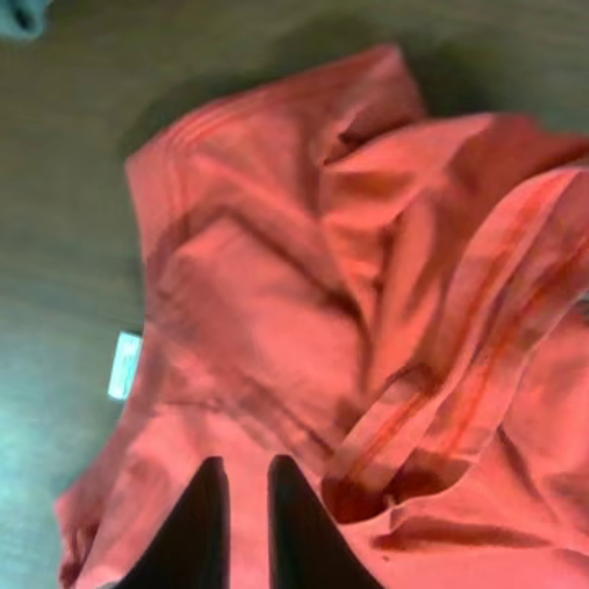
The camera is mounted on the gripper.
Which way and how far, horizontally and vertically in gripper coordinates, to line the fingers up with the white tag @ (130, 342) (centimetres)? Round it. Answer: left by 6 centimetres, then down by 6 centimetres
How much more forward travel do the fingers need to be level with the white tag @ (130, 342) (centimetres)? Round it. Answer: 15 centimetres
